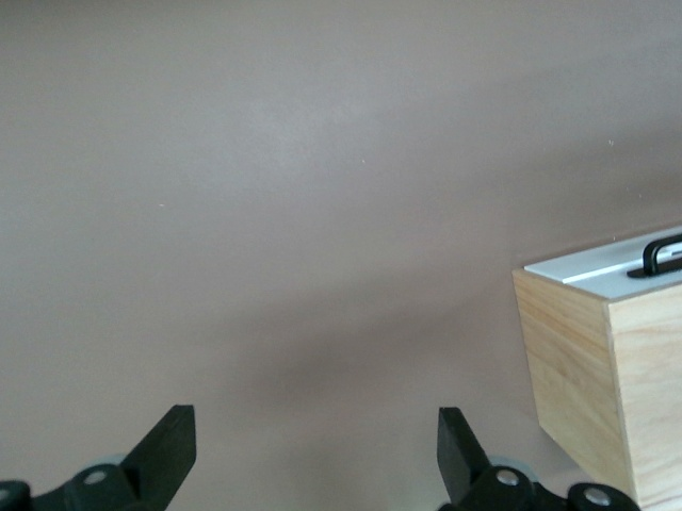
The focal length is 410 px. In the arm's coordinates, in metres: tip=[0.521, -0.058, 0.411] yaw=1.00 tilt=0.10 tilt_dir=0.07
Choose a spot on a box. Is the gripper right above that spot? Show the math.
Box: pixel (628, 394)
Spot straight below the gripper: (318, 254)
Offset right in the picture ≈ 0.305 m
Offset up in the picture ≈ -0.120 m
Picture right, in the arm's axes = (cos(yaw), sin(yaw)) = (cos(1.00), sin(1.00)) = (0.540, 0.841)
Picture up, in the arm's axes = (-sin(yaw), cos(yaw)) = (-0.841, 0.540)
Move = offset right × picture right + offset up × picture up = 0.305 × (0.540, 0.841) + (-0.120) × (-0.841, 0.540) = (0.266, 0.192) m
New position = tip + move = (0.521, -0.058) + (0.266, 0.192) = (0.787, 0.134) m
Length of the move = √(0.266² + 0.192²) = 0.328 m
Lined up (within 0.02 m)? 0.328 ≥ 0.02, so no
